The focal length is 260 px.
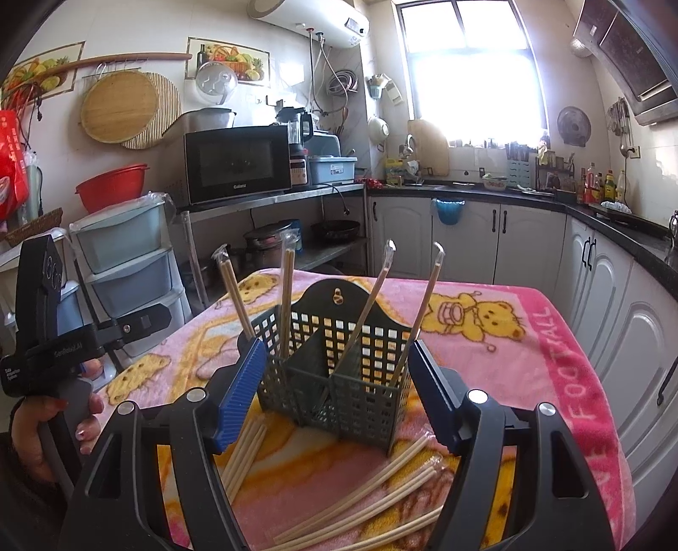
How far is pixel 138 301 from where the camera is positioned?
0.676m

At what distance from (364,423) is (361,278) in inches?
18.75

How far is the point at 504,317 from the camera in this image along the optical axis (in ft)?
1.417

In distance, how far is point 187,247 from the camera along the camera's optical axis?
752 mm

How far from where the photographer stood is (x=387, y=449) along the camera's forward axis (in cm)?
22.8

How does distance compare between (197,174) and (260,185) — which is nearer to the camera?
(197,174)

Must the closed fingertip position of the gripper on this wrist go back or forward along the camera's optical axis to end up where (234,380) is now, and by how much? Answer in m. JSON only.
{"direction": "back", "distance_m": 0.043}

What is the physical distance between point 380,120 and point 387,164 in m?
0.371

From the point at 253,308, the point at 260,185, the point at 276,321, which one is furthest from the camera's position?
the point at 260,185

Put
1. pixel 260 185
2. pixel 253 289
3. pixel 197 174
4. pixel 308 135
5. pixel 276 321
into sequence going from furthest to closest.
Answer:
pixel 308 135 > pixel 260 185 > pixel 197 174 > pixel 253 289 > pixel 276 321

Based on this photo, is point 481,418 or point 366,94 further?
point 366,94

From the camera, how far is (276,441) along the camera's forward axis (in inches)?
9.89

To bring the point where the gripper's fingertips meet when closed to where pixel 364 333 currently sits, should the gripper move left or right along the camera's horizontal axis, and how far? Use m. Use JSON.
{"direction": "right", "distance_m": 0.028}

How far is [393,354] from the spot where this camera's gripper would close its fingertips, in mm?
155

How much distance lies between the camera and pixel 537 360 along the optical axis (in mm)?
305

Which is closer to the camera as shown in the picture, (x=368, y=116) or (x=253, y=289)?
(x=253, y=289)

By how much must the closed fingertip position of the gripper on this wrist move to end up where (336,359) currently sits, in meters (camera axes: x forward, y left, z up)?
(0.169, 0.001, -0.058)

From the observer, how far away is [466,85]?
1457mm

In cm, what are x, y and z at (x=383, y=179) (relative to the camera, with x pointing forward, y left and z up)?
(199.8, -38.6, 81.7)

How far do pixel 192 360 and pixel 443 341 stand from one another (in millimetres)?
437

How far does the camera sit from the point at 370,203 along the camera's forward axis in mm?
1636

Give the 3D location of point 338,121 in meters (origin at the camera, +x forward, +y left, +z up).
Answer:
(1.697, -0.017, 1.185)

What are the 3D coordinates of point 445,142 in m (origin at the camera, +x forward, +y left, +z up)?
(1.684, -0.838, 1.052)

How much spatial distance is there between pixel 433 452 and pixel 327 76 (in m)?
2.161

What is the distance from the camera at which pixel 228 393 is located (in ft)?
0.259

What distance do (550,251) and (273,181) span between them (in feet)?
4.707

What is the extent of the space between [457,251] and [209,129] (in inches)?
54.88
